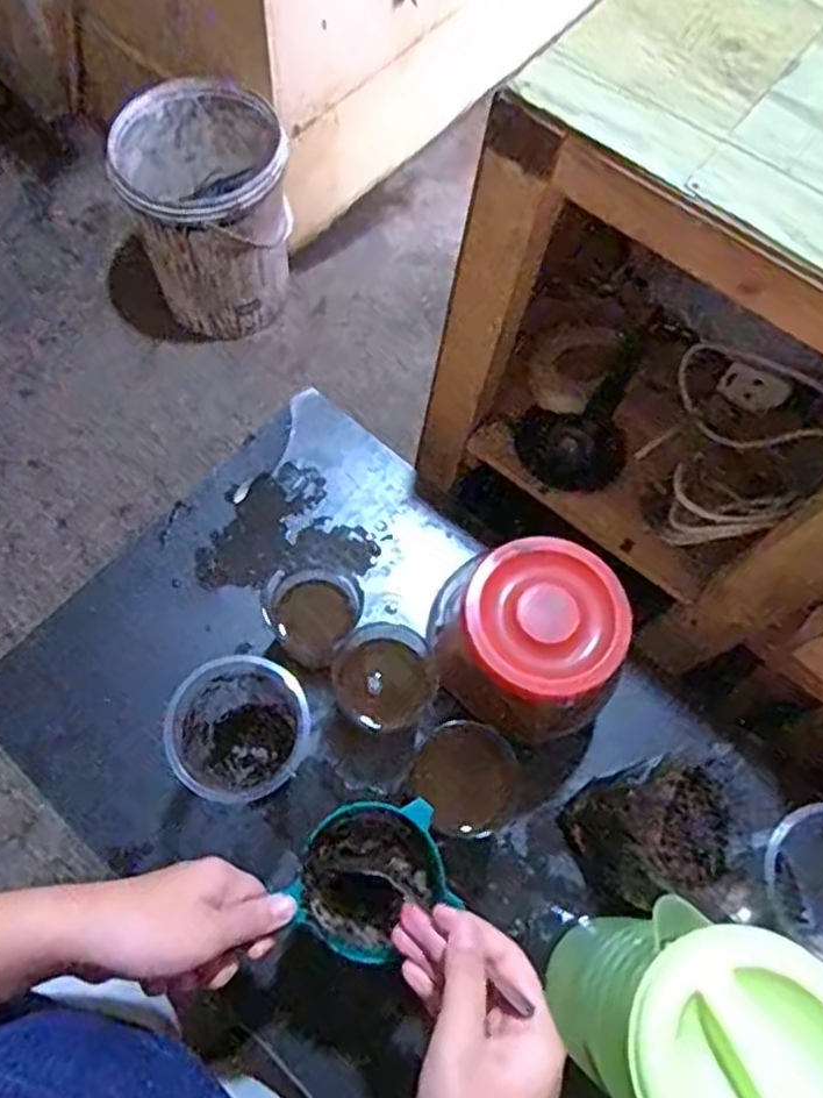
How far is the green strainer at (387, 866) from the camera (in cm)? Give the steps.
Endpoints: (280, 889), (452, 889)
Real size ≈ 10.3 cm
Apparent size = 452 - 280 = 172 px
Focal length ≈ 770 px
Distance = focal length * real size / apparent size = 770 * 10.3 / 172 = 46.1 cm
